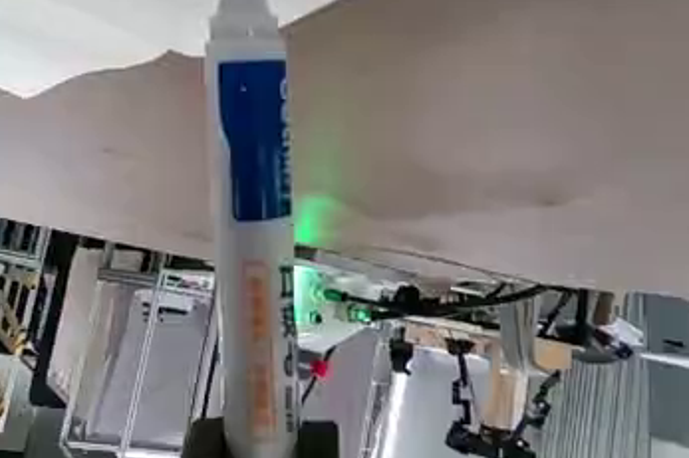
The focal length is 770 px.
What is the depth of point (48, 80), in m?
0.313
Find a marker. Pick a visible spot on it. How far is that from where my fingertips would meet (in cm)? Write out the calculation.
Where the fingertips would meet: pixel (270, 451), depth ≈ 15.6 cm
Marker: pixel (245, 58), depth ≈ 12.6 cm
Forward = object depth − fingertip depth = 12.6 − 15.6 = -3.0 cm
Right of the fingertips ≈ -0.2 cm
Down from the fingertips ≈ -7.5 cm
Straight-line distance = √(forward² + right² + down²) = √((-3.0)² + (-0.2)² + (-7.5)²) = 8.1 cm
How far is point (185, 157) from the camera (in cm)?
46.7
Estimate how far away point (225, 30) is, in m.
0.126
